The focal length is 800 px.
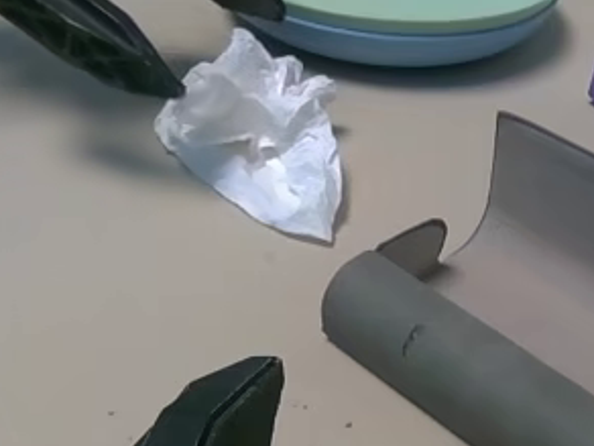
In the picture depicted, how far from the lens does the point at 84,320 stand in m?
0.254

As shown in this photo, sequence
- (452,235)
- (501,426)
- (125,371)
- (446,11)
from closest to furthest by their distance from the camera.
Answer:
(501,426), (125,371), (452,235), (446,11)

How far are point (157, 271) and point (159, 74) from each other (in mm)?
71

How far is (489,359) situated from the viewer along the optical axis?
21.1cm

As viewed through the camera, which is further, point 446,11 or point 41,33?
point 446,11

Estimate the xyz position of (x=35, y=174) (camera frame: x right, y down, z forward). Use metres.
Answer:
(-0.096, -0.017, 0.316)

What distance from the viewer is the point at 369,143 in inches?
13.50

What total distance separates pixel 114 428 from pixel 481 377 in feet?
0.330

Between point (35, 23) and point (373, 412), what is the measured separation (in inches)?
7.23

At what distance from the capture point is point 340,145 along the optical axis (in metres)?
0.341

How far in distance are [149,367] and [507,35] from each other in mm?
243

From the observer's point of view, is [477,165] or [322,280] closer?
[322,280]

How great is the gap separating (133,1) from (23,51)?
75mm

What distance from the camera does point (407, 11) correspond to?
440 mm

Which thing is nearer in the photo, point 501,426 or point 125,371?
point 501,426

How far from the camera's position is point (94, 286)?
26.7cm

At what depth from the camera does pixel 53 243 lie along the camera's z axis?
284 millimetres

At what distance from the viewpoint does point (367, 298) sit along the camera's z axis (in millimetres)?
234

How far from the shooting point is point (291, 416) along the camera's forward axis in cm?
22.5

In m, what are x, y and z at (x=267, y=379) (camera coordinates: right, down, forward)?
(-0.004, 0.022, 0.114)

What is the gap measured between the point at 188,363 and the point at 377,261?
6.4cm

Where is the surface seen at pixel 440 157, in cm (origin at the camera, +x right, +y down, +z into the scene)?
(6.1, -2.7, 33.6)

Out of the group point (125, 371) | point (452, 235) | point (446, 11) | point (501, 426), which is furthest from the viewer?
point (446, 11)
